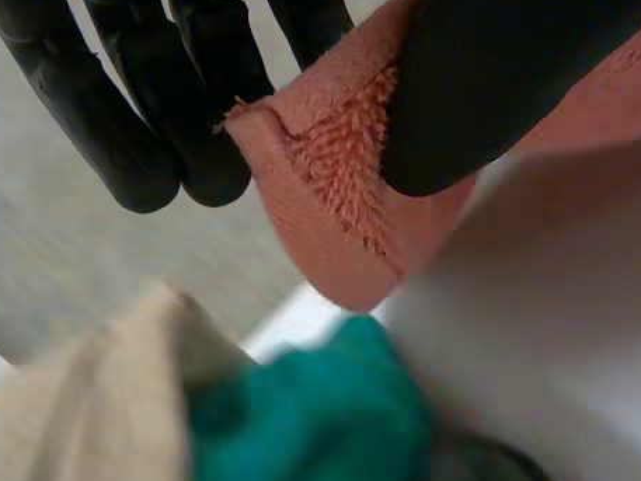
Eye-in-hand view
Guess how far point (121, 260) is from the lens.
59.3 centimetres
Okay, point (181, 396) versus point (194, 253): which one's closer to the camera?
point (181, 396)
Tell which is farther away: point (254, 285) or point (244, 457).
point (254, 285)
